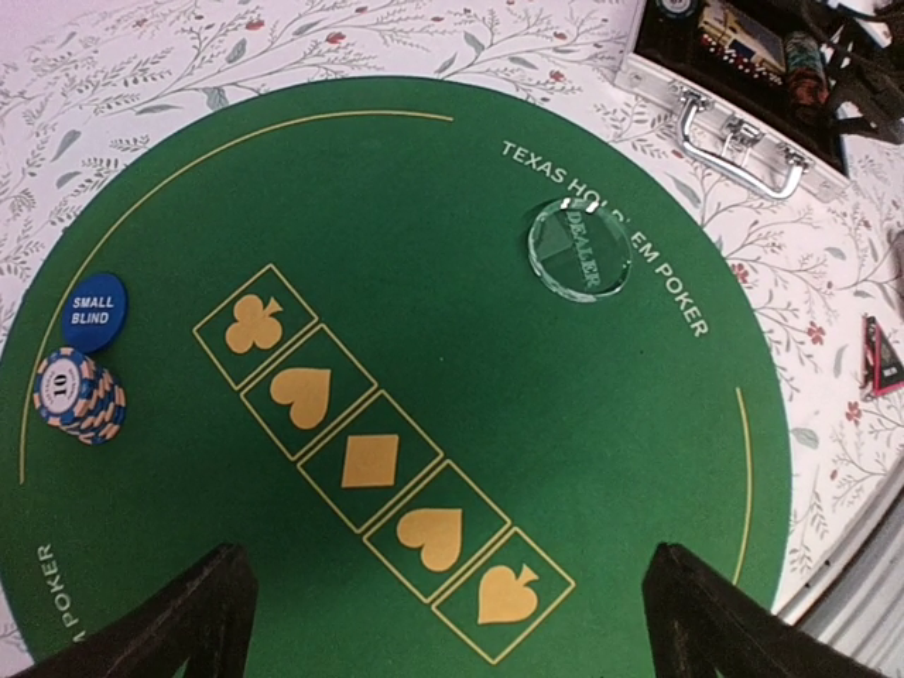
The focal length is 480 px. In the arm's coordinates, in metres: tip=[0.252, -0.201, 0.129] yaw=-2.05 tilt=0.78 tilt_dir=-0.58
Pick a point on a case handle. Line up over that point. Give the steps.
Case handle: at (695, 102)
Spot straight below the gripper: (426, 531)
Error right in the picture ≈ 0.181 m
Error up in the picture ≈ 0.260 m
Picture right, in the arm's axes = (cos(yaw), sin(yaw)) = (cos(-2.05), sin(-2.05)) = (-0.461, -0.887)
Picture up, in the arm's axes = (-sin(yaw), cos(yaw)) = (0.887, -0.461)
Move = error right * picture right + error up * picture up = 0.181 * (-0.461, -0.887) + 0.260 * (0.887, -0.461) = (0.147, -0.280) m
Target = tip + move = (0.252, -0.201) + (0.147, -0.280) = (0.399, -0.481) m
Distance to move = sqrt(0.147^2 + (-0.280)^2) = 0.316 m
Lined up already (within 0.02 m)? 0.316 >= 0.02, so no
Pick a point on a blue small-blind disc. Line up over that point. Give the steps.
Blue small-blind disc: at (95, 310)
Spot straight below the gripper: (426, 531)
Error right in the picture ≈ -0.190 m
Error up in the picture ≈ 0.103 m
Picture right, in the arm's axes = (cos(yaw), sin(yaw)) = (cos(-2.05), sin(-2.05)) = (-0.461, -0.887)
Picture up, in the arm's axes = (-sin(yaw), cos(yaw)) = (0.887, -0.461)
Move = error right * picture right + error up * picture up = -0.190 * (-0.461, -0.887) + 0.103 * (0.887, -0.461) = (0.179, 0.121) m
Target = tip + move = (0.252, -0.201) + (0.179, 0.121) = (0.431, -0.080) m
Distance to move = sqrt(0.179^2 + 0.121^2) = 0.216 m
Lined up already (within 0.02 m)? 0.216 >= 0.02, so no
